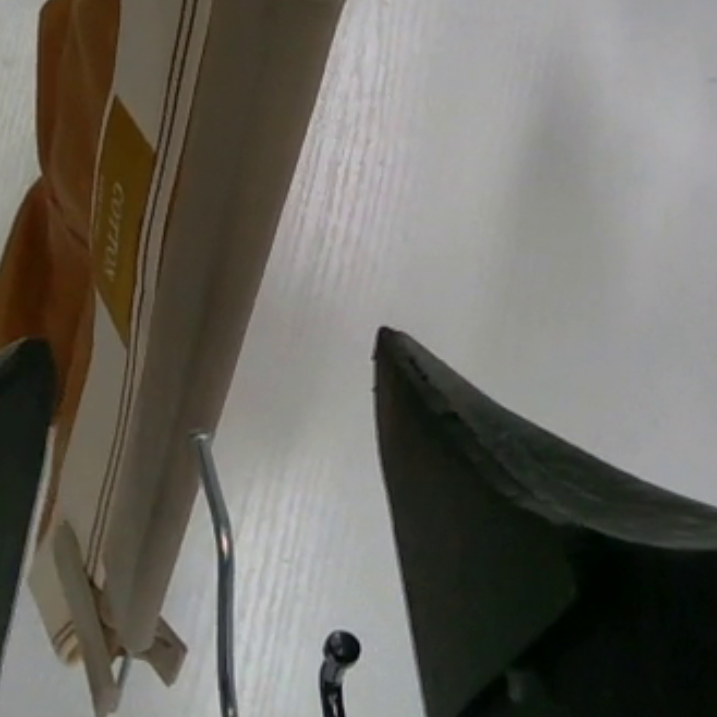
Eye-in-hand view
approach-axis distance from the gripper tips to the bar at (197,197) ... 2.1 centimeters
